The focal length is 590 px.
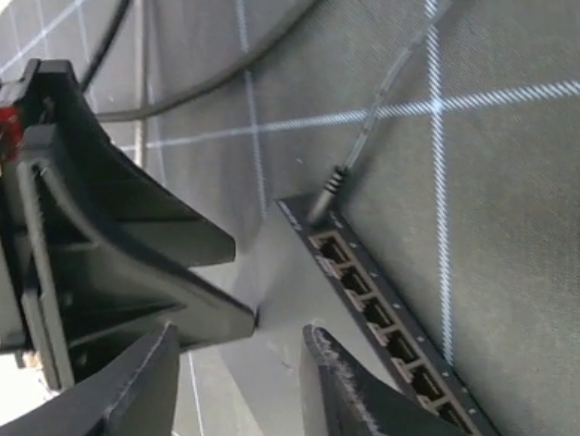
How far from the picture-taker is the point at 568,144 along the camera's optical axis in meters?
0.157

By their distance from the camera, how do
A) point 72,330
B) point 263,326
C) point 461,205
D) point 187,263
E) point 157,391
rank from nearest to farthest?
1. point 157,391
2. point 461,205
3. point 72,330
4. point 263,326
5. point 187,263

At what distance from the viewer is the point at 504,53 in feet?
0.548

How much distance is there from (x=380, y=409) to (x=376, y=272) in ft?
0.426

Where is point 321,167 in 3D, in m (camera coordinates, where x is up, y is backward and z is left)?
(0.020, -0.238, -0.012)

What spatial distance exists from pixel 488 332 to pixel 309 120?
0.351 feet

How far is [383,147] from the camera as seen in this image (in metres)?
0.209

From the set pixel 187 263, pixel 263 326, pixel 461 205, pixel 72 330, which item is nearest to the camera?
pixel 461 205

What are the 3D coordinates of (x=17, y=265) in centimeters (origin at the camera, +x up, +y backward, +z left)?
(-1.7, -20.5, 9.9)

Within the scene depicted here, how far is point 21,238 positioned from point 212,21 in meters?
0.141

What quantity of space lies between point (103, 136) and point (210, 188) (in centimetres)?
7.3

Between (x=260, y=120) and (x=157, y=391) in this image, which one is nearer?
(x=157, y=391)

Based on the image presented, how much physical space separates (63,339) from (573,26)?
0.183 metres

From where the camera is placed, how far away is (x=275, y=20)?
9.65 inches

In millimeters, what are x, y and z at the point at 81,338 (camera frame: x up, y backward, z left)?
(-45, -210, 78)

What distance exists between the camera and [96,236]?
0.196 metres

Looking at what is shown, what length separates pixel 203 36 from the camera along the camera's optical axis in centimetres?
29.2

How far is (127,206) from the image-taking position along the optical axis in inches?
10.59

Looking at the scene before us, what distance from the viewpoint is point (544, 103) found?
160 millimetres

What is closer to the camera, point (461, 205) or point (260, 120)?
point (461, 205)

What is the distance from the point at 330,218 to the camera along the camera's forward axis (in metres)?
0.232

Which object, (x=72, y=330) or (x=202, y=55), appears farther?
(x=202, y=55)

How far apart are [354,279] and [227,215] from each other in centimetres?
11.0
